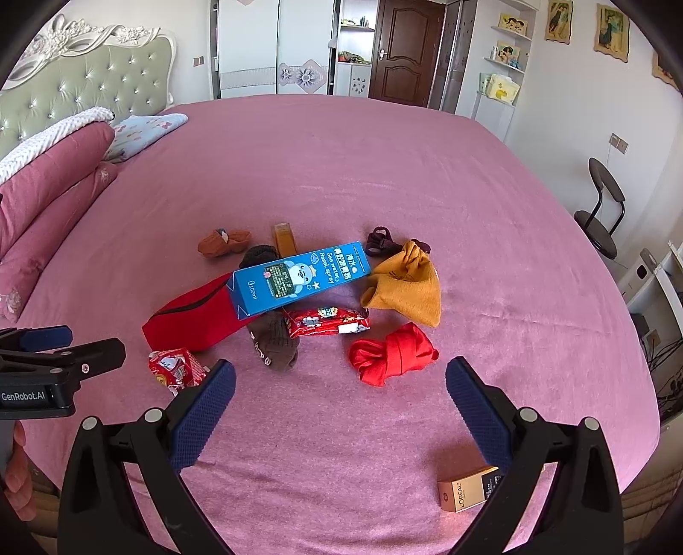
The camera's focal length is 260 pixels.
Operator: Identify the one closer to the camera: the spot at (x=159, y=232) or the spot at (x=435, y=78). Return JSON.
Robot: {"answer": "spot at (x=159, y=232)"}
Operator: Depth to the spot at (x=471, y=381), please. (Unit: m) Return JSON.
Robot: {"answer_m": 0.089}
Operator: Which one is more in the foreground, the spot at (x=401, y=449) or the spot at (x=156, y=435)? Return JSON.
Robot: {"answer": "spot at (x=156, y=435)"}
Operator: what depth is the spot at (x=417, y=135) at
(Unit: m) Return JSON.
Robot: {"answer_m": 0.835}
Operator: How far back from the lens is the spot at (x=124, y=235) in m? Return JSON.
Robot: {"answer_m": 0.429}
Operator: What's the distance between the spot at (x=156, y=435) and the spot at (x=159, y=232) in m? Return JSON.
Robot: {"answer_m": 0.519}
